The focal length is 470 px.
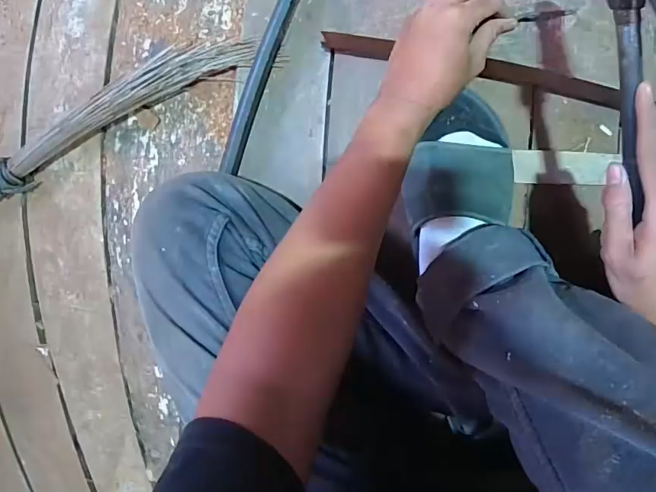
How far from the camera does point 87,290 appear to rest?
0.566m

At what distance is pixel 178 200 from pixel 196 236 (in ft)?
0.116

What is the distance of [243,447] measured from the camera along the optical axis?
0.718ft

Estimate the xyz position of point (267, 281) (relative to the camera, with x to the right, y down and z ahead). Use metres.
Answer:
(-0.035, 0.020, 0.270)

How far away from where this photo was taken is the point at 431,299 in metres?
0.387

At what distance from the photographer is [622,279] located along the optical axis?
0.874 feet

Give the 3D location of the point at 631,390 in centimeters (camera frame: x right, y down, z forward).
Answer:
(14.8, 7.7, 19.3)

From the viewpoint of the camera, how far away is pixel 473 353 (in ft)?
1.016

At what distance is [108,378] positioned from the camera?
589mm

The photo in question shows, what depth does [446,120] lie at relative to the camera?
41.6 cm

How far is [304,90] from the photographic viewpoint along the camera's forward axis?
477 millimetres

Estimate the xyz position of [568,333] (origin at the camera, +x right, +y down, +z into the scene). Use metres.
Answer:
(0.139, 0.054, 0.246)

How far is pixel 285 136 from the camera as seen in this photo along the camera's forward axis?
19.41 inches

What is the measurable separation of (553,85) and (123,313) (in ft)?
1.876
